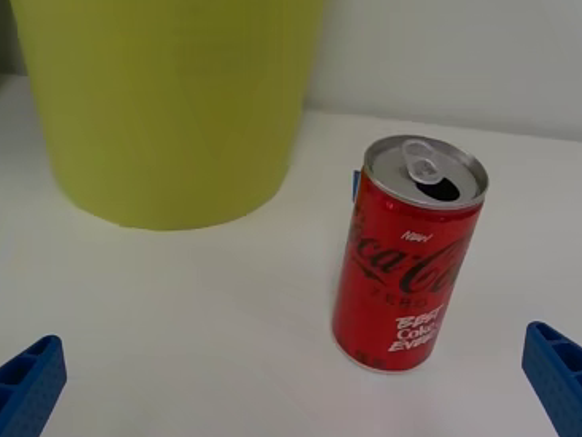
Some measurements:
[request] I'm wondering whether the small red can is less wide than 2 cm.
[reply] No.
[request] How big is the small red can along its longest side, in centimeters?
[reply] Best guess, 11.2 cm.
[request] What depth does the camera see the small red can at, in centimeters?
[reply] Maybe 25.5 cm.
